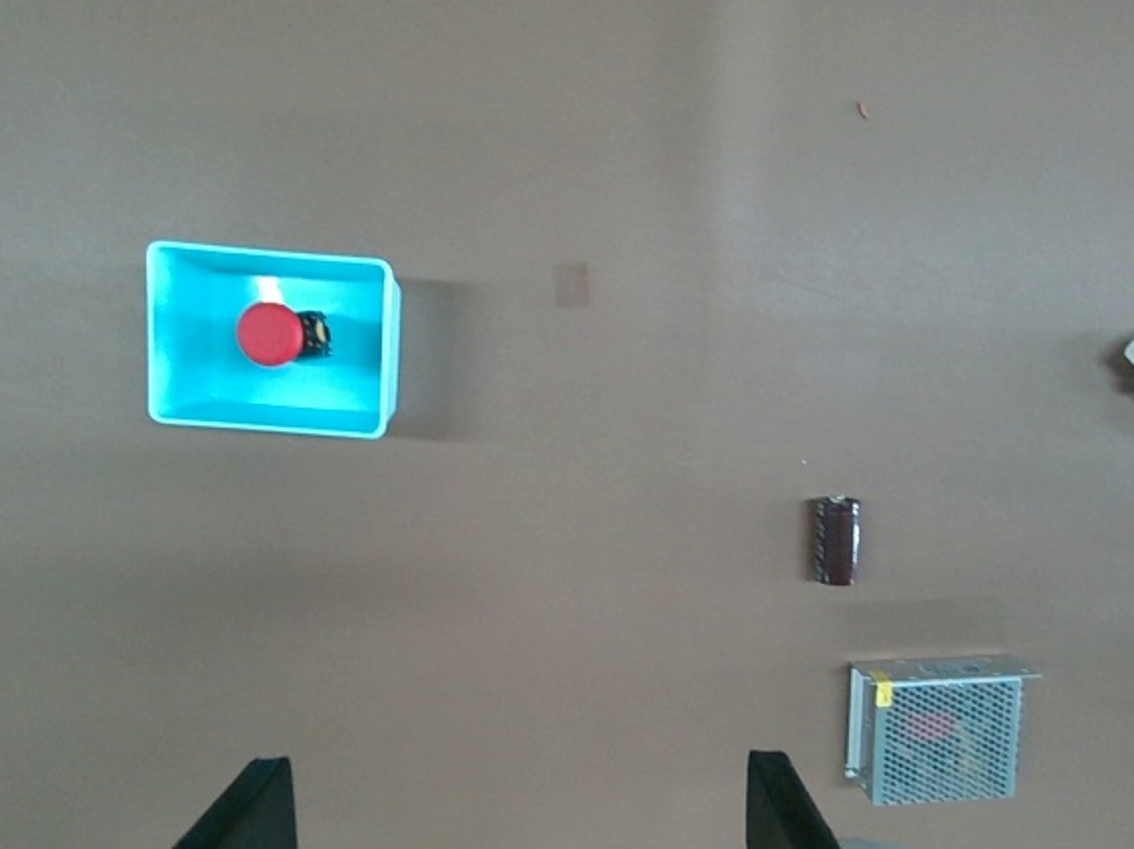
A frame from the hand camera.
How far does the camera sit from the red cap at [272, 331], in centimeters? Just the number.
46
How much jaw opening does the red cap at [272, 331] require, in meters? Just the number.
0.04
